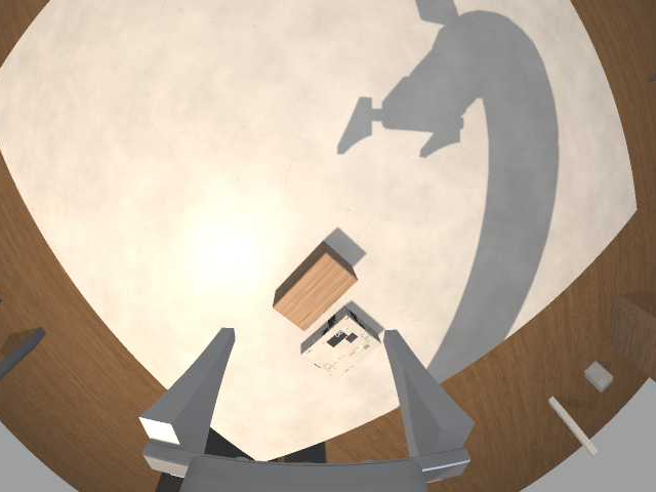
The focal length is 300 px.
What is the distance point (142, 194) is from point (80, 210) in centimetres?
11.7

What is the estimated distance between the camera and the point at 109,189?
0.315 m

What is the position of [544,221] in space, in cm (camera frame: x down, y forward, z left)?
(-3.7, 38.2, -34.1)

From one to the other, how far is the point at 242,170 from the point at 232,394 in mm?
346

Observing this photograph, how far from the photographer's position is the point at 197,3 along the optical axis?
0.257m

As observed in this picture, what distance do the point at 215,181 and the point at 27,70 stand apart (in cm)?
40.9

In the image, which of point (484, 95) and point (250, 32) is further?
point (484, 95)

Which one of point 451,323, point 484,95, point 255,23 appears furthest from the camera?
point 451,323

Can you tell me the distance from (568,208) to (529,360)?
167.4 centimetres

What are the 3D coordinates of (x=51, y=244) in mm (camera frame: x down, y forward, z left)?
(-2, 325, 431)

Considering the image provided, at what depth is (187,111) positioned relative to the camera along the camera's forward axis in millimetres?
300

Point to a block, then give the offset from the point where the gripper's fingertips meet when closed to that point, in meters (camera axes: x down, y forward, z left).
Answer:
(314,286), offset (-0.001, 0.181, 0.006)

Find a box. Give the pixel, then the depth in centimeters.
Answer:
(340, 343), 37.6 centimeters

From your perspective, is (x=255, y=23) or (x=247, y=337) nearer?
(x=255, y=23)

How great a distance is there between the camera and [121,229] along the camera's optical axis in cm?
33.2

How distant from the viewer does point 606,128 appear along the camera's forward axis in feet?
1.131

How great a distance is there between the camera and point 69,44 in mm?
241

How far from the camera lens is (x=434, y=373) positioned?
444 mm

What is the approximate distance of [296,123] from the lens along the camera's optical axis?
318 millimetres
